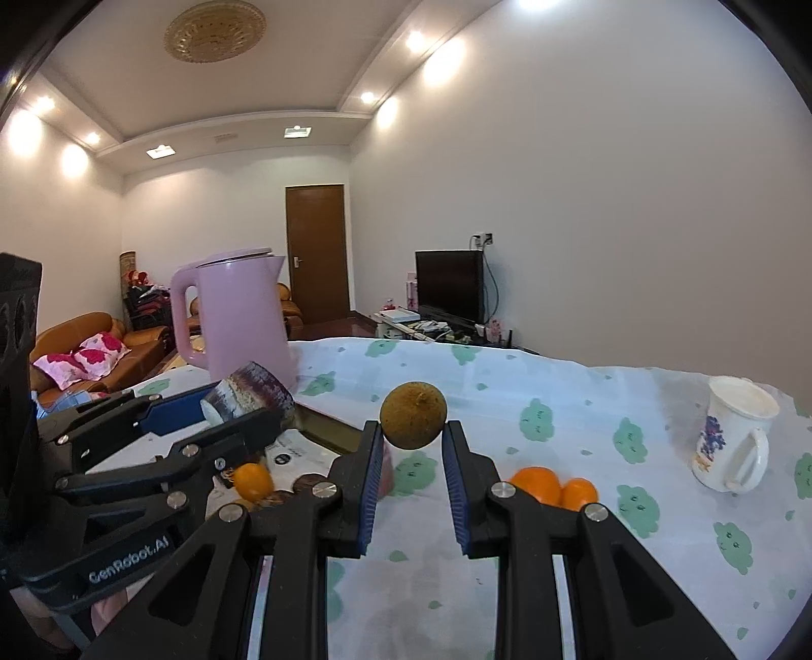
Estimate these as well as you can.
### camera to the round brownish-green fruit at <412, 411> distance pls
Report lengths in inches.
About 4.5 inches from the camera.

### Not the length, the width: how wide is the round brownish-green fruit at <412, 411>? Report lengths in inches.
Somewhere near 1.0 inches.

